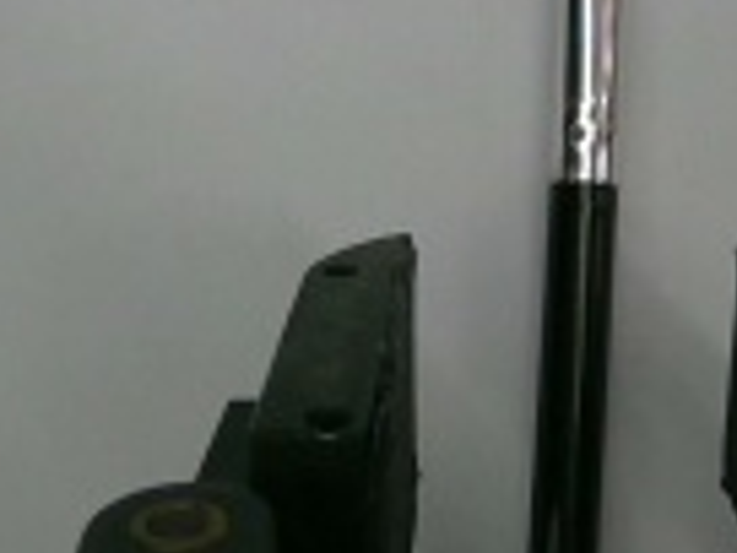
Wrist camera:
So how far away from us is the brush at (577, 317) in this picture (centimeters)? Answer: I'd say 12.8 centimeters.
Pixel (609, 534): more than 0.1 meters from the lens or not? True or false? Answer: true
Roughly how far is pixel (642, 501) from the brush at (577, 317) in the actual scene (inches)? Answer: Straight line: 0.8 inches.
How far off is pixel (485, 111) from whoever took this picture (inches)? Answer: Its depth is about 5.2 inches.
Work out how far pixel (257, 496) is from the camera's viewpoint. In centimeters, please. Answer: 7.3 centimeters, roughly.
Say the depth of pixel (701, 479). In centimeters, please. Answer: I'd say 12.6 centimeters.
